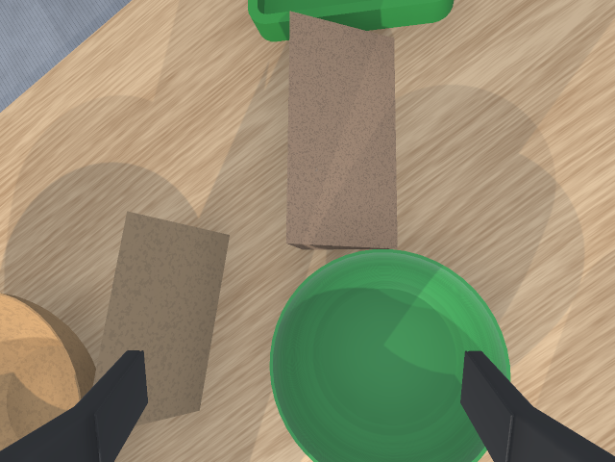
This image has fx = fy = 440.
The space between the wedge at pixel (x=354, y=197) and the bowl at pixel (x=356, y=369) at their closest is 13mm.
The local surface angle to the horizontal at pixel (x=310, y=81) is 35°.
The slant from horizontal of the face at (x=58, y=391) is 0°.
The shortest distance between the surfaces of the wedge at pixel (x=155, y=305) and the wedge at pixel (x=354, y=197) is 48mm.
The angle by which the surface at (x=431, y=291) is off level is 51°.
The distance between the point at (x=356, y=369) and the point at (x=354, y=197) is 97mm.
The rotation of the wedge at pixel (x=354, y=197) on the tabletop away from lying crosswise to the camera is 89°.
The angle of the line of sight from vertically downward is 14°.
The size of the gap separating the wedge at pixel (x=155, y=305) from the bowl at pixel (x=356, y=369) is 61mm.
